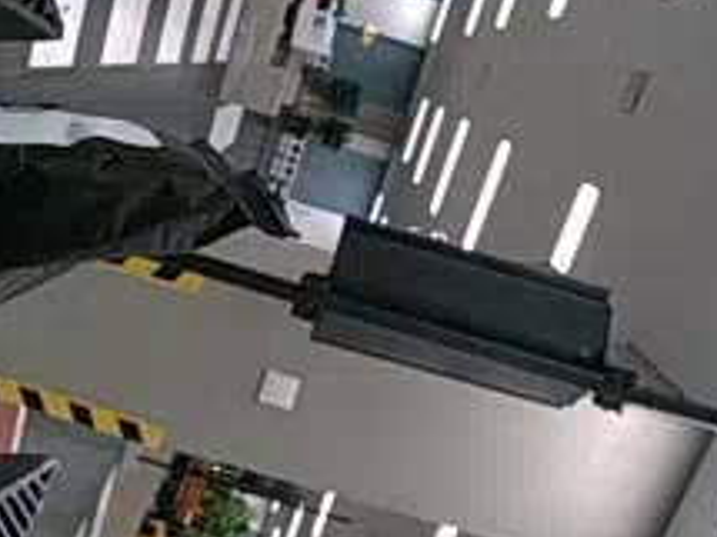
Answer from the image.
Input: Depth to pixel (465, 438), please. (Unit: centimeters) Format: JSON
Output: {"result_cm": 253.4}
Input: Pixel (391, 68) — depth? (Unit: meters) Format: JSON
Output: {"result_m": 8.836}
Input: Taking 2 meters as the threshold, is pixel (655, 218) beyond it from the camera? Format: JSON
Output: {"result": true}
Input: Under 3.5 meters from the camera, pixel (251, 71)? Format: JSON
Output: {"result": false}
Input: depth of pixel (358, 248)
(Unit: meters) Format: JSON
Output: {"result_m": 1.729}
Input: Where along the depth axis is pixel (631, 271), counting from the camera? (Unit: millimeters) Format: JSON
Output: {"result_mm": 3495}
